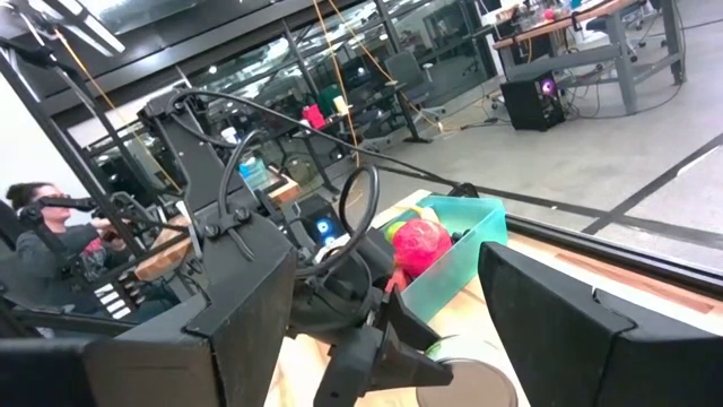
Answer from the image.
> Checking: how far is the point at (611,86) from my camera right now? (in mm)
3292 mm.
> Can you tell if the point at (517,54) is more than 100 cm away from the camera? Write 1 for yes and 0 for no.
1
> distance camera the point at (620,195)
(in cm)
199 cm.
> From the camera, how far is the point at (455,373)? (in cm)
31 cm.
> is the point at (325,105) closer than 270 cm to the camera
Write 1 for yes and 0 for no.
0
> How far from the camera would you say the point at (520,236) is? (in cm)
56 cm.
